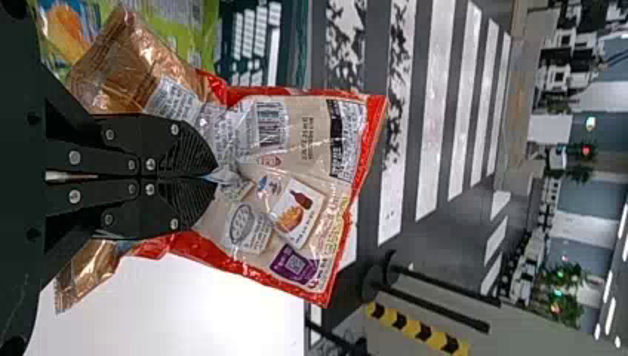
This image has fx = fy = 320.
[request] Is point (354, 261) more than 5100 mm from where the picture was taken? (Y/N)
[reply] N.
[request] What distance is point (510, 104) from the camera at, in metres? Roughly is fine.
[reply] 5.71
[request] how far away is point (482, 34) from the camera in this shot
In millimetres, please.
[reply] 3961
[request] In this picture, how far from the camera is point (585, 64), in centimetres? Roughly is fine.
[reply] 727
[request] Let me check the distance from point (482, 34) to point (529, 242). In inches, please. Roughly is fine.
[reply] 341
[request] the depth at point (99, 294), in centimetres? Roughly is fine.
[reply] 41
